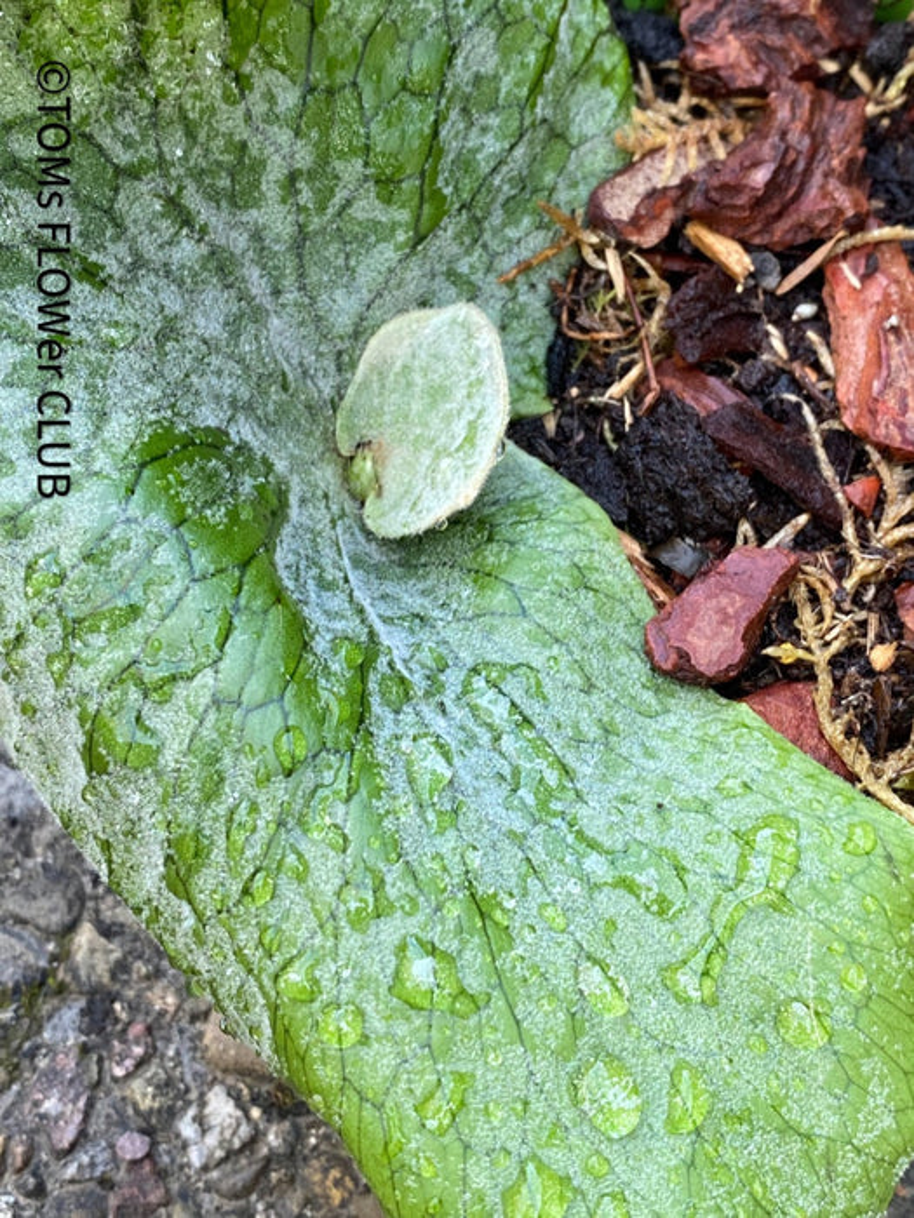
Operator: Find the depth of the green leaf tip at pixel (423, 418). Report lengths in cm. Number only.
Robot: 22.9
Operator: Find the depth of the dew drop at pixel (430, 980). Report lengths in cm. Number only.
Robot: 20.8
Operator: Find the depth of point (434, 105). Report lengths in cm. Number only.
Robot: 22.8
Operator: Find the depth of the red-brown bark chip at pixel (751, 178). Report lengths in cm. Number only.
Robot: 24.6
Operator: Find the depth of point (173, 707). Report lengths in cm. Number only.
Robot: 20.8
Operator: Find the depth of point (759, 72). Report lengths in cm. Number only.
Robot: 25.3
